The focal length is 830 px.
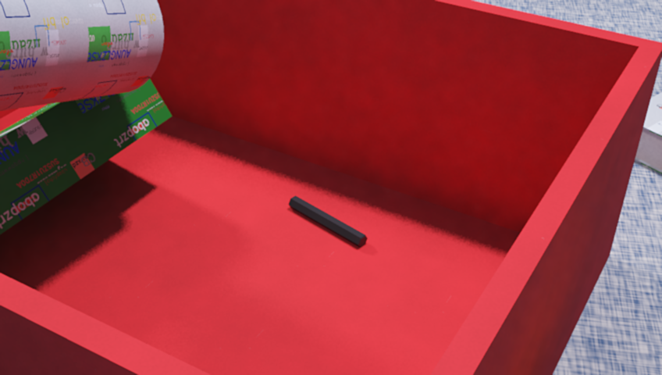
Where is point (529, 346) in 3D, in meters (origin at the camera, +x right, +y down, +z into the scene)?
(0.066, 0.053, 0.278)

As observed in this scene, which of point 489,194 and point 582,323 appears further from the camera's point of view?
point 489,194

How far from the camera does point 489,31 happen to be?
0.391 meters

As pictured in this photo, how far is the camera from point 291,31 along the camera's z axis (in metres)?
0.451

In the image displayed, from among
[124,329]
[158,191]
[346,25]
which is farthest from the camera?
[158,191]

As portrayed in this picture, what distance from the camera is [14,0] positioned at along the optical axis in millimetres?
319

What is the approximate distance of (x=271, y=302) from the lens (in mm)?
396

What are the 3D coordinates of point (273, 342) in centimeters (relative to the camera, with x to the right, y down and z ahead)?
(-2.6, 7.0, 37.5)

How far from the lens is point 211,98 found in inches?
20.01

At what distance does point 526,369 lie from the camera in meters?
0.288

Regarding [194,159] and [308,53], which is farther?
[194,159]

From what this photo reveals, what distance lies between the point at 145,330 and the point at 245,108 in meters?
0.166

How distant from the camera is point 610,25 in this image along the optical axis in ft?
2.167

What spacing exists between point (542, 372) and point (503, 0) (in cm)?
44.0

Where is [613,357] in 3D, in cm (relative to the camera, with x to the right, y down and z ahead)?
(12.7, 7.6, 37.3)

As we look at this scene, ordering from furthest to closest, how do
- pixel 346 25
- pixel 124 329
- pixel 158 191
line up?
pixel 158 191 > pixel 346 25 > pixel 124 329

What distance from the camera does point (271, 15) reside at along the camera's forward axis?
0.452 metres

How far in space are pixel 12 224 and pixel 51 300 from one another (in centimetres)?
15.8

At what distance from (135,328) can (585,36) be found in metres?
0.241

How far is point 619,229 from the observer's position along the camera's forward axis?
0.448 metres

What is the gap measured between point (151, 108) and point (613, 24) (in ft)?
1.309

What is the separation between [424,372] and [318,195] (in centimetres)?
13.8

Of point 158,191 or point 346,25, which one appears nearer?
point 346,25
